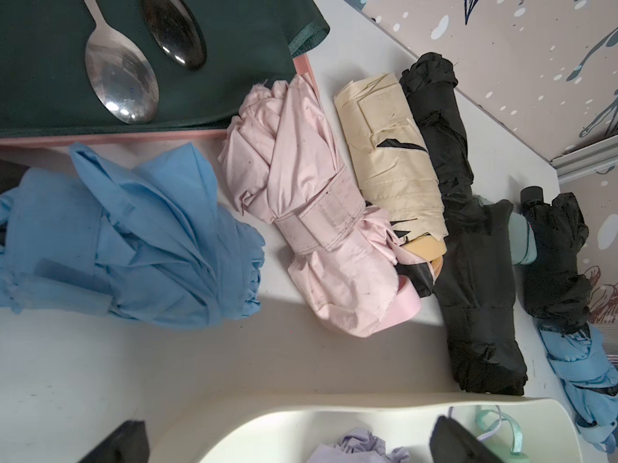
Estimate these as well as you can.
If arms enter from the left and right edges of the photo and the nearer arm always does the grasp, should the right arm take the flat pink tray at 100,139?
no
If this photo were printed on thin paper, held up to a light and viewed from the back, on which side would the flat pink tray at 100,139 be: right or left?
right
